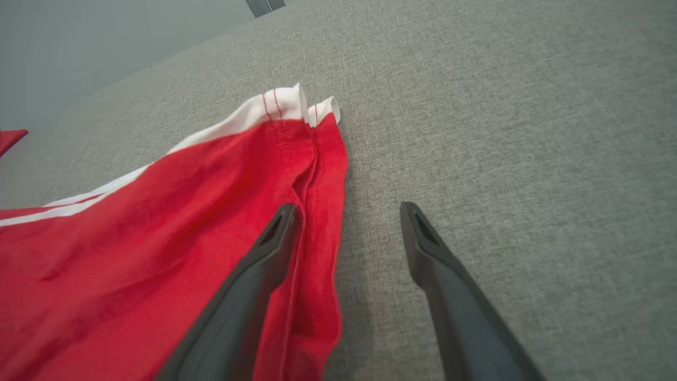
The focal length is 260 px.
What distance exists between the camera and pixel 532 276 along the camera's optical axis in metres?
0.090

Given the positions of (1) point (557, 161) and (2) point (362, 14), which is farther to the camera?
(2) point (362, 14)

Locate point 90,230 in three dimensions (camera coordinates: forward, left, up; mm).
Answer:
(136, 135, -23)

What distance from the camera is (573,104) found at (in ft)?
0.371

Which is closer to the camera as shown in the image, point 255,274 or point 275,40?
point 255,274

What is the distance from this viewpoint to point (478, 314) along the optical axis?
61 mm

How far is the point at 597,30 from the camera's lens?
129mm

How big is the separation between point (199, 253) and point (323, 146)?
8.0cm

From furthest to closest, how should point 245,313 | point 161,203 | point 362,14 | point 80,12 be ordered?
point 80,12 → point 362,14 → point 161,203 → point 245,313

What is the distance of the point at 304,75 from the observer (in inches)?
6.87

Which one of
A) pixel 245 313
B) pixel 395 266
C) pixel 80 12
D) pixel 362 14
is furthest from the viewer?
pixel 80 12

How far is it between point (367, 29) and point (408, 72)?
0.060 m

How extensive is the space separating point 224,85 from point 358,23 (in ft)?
0.365

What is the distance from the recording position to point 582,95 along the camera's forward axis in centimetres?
11.4

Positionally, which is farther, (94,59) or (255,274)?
(94,59)

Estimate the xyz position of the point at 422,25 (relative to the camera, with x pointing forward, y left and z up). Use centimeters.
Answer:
(16.9, -5.5, 10.8)

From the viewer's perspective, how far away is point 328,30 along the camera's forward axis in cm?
19.7

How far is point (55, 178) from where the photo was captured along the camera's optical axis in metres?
0.213

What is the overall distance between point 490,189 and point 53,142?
401 mm

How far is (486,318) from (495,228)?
0.049 meters

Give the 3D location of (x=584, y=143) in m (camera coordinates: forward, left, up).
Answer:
(0.104, -0.101, 0.019)

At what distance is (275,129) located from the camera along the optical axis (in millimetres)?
132

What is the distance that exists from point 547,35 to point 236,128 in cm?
17.5
